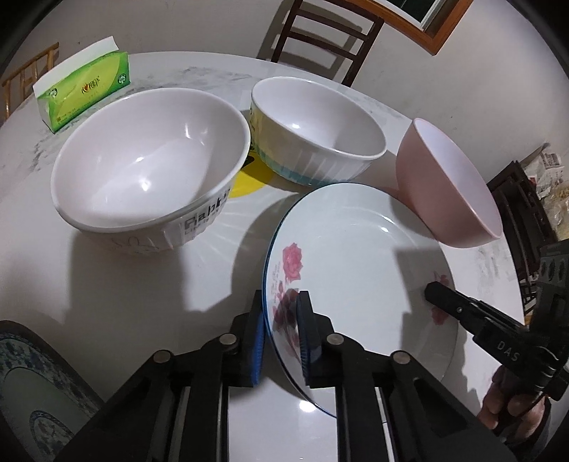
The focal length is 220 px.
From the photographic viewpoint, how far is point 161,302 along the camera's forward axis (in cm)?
11.1

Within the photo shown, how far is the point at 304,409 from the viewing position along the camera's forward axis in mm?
105

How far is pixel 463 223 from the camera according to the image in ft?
0.431

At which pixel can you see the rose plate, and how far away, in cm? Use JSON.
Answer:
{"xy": [359, 256], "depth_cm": 16.1}

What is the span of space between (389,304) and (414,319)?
30 millimetres

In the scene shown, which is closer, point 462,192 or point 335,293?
point 335,293

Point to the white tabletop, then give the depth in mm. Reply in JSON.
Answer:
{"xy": [117, 284], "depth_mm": 106}

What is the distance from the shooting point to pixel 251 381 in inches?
2.50

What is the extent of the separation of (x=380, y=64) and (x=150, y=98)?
1086 millimetres

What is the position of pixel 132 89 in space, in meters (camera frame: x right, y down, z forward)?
(-0.207, -0.209, 0.191)

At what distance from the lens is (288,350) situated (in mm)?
101

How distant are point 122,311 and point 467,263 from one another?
1.240ft

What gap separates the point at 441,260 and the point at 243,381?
0.187m

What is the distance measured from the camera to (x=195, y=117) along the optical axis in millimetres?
123

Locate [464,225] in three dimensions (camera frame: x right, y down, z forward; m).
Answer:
(0.147, -0.013, 0.132)

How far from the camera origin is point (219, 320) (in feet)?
0.388

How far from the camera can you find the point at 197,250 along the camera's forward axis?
13.2 cm

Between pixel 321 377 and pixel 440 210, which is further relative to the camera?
pixel 440 210

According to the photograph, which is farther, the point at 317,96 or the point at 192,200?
the point at 317,96
